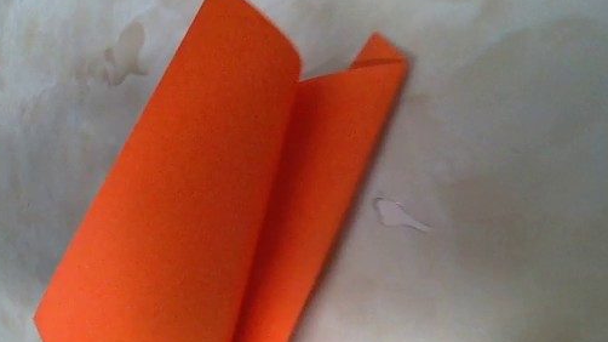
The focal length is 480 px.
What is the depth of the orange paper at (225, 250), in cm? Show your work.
Real size ≈ 6.6 cm
Endpoints: (97, 195), (312, 288)
Apparent size = √((312 - 97)² + (288 - 195)²) = 234 px
Distance from the camera = focal length × real size / apparent size = 480 × 6.6 / 234 = 13.5 cm
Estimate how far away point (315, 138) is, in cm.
13.4
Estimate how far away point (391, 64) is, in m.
0.121
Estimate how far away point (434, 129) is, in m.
0.116
